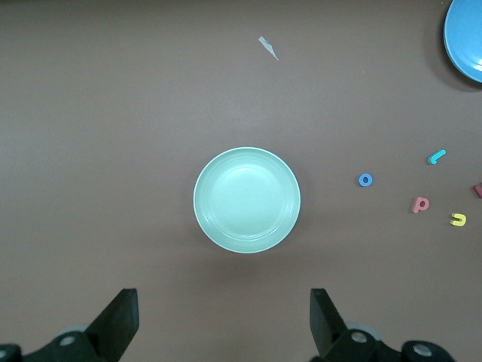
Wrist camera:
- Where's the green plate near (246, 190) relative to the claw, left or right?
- Aligning the TCP with the green plate near (246, 190) requires a shift to the right.
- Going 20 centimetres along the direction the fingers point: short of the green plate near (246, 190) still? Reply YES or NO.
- YES
